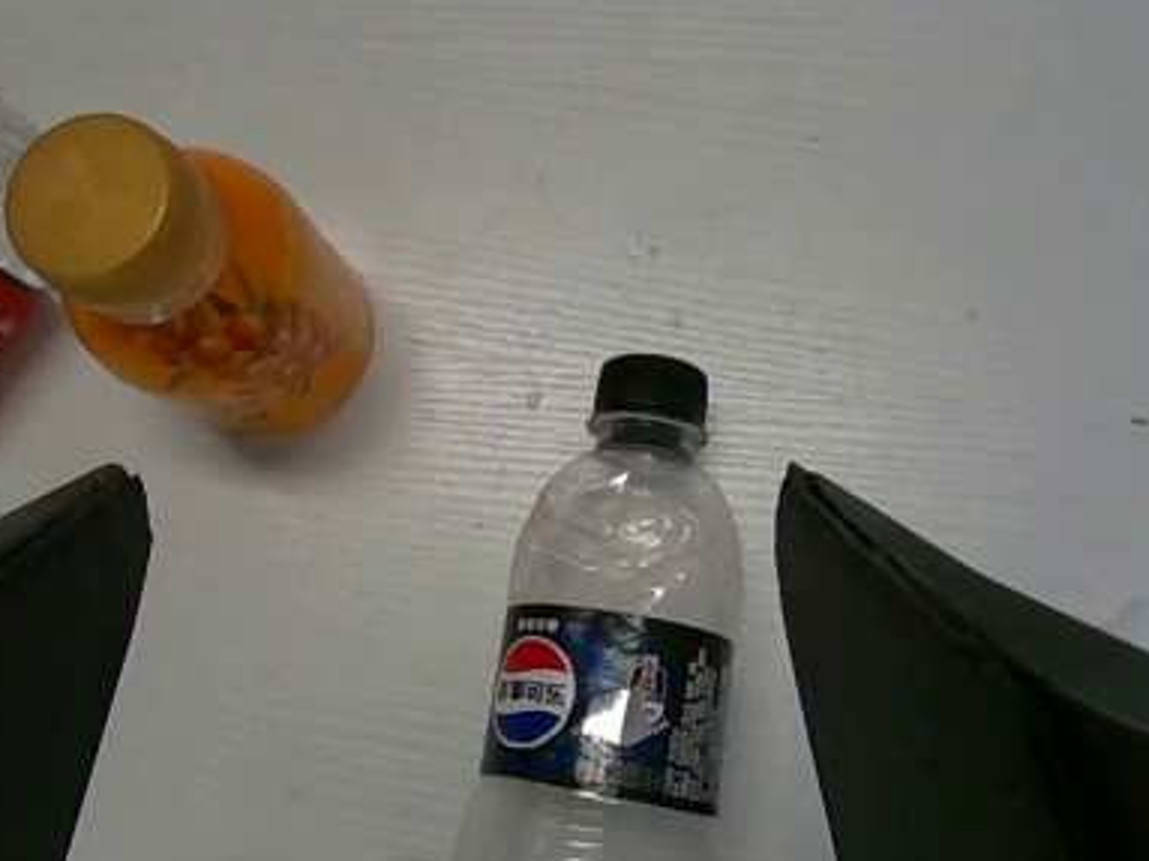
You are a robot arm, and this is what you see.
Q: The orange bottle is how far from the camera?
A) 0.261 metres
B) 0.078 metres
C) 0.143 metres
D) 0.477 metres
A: A
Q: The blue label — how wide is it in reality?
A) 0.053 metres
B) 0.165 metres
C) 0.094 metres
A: A
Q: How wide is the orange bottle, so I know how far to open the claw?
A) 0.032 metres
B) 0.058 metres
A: B
